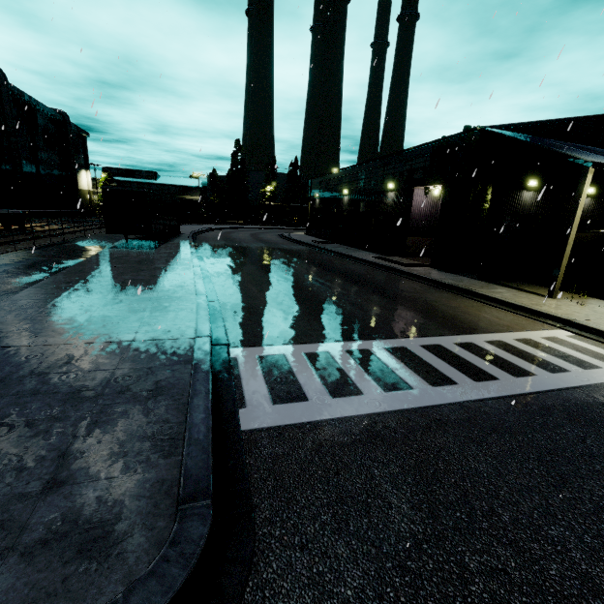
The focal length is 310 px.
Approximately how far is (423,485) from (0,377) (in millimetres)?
6468

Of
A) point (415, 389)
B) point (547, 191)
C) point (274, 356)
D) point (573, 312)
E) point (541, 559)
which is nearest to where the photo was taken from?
point (541, 559)

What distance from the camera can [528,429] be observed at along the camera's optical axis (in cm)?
492

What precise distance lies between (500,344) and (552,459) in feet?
15.5

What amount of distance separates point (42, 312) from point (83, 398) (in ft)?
15.9

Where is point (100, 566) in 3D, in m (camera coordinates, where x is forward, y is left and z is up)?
(2.46, 1.60, -2.10)

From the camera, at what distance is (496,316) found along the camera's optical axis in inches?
438

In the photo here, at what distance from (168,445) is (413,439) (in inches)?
132

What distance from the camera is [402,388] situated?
589cm

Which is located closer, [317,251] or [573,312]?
[573,312]

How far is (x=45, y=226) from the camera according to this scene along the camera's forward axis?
1229 inches

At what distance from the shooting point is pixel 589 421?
5.23m

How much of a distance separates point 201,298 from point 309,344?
4181 millimetres

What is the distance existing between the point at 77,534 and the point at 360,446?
3200mm

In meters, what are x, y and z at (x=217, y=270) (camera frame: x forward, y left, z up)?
(16.12, 4.41, 1.64)

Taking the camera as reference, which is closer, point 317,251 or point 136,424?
point 136,424

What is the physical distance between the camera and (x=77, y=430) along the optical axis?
3908 millimetres

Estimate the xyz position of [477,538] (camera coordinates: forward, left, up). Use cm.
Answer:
(315, -179, -241)

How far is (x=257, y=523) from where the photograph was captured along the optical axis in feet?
10.4

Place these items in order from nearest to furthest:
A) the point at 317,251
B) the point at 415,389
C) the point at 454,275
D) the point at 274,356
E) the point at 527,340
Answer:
the point at 415,389, the point at 274,356, the point at 527,340, the point at 454,275, the point at 317,251

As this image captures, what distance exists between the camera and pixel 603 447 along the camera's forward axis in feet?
15.1

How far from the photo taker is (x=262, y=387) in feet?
18.4

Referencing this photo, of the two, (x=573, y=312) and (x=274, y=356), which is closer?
(x=274, y=356)
